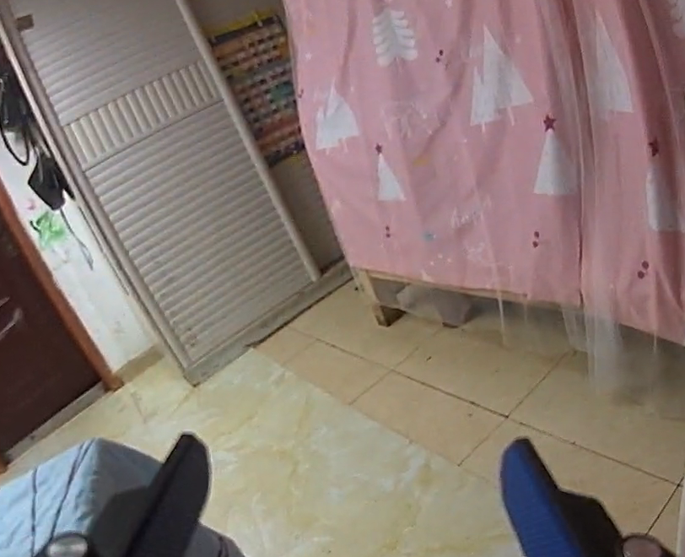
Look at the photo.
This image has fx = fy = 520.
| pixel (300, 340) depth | 216cm |
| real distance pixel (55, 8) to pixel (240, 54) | 87cm |
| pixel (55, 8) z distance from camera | 168cm |
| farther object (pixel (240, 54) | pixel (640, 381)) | pixel (240, 54) |
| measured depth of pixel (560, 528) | 8cm |
